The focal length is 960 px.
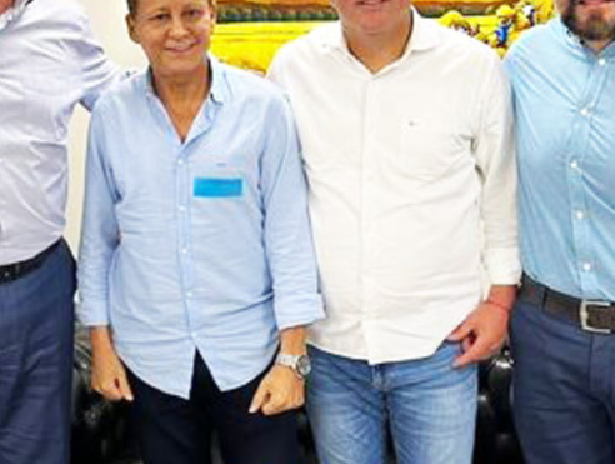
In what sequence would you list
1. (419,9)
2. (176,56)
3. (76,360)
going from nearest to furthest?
(176,56) < (76,360) < (419,9)

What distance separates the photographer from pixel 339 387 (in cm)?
205

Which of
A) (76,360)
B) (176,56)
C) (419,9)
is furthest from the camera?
(419,9)

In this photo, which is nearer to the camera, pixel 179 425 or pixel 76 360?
pixel 179 425

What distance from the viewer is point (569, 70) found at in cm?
198

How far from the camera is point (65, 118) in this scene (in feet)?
7.02

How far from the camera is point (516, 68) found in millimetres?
2078

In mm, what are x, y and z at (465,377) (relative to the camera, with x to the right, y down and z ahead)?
(313, 289, 2025)

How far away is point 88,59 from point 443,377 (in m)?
1.07

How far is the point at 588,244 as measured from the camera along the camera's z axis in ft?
6.32

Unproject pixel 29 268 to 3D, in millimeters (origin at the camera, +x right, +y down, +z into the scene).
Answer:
(-603, 81, 2049)

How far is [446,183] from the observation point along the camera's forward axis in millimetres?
1958

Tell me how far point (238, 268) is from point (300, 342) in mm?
194

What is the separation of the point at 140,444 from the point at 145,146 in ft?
2.17

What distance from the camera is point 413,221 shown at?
76.4 inches

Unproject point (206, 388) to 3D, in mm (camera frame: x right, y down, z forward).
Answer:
(-209, 320, 1999)

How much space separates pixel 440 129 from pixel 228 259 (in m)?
0.49

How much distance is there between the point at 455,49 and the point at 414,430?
772 millimetres

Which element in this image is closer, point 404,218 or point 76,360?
point 404,218

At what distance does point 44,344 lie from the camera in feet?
6.82

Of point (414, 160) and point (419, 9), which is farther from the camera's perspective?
point (419, 9)

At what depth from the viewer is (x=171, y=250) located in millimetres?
1931

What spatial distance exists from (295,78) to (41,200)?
0.62 meters
